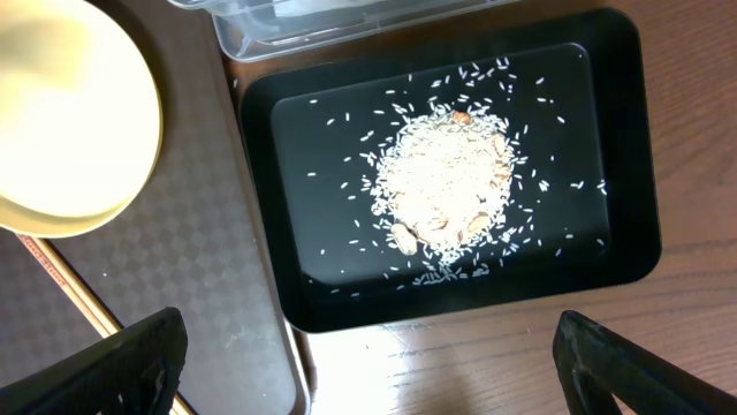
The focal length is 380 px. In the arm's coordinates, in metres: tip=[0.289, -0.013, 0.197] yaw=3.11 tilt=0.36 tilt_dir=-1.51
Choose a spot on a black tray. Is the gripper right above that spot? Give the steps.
Black tray: at (577, 50)
Where the gripper would land: (374, 231)
Offset right in the image ~ 0.152 m
Offset up in the image ~ 0.140 m
Image right, in the arm's axes = (cos(yaw), sin(yaw)) = (cos(3.11), sin(3.11)) = (-1.000, 0.032)
Image up, in the arm's axes = (-sin(yaw), cos(yaw)) = (-0.032, -1.000)
Move = offset right * image right + offset up * image up = 0.152 * (-1.000, 0.032) + 0.140 * (-0.032, -1.000) = (-0.156, -0.135) m
Target = tip + move = (0.289, -0.013) + (-0.156, -0.135) = (0.133, -0.148) m
Distance to move = sqrt((-0.156)**2 + (-0.135)**2) = 0.206 m
Lined up (within 0.02 m)? 0.206 >= 0.02, so no
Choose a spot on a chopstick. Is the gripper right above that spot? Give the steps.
Chopstick: at (39, 248)
Where the gripper would land: (374, 231)
Offset right in the image ~ -0.282 m
Offset up in the image ~ -0.019 m
Image right, in the arm's axes = (cos(yaw), sin(yaw)) = (cos(3.11), sin(3.11)) = (-1.000, 0.032)
Image up, in the arm's axes = (-sin(yaw), cos(yaw)) = (-0.032, -1.000)
Move = offset right * image right + offset up * image up = -0.282 * (-1.000, 0.032) + (-0.019) * (-0.032, -1.000) = (0.283, 0.010) m
Target = tip + move = (0.289, -0.013) + (0.283, 0.010) = (0.572, -0.003) m
Distance to move = sqrt(0.283**2 + 0.010**2) = 0.283 m
Lined up (within 0.02 m)? 0.283 >= 0.02, so no
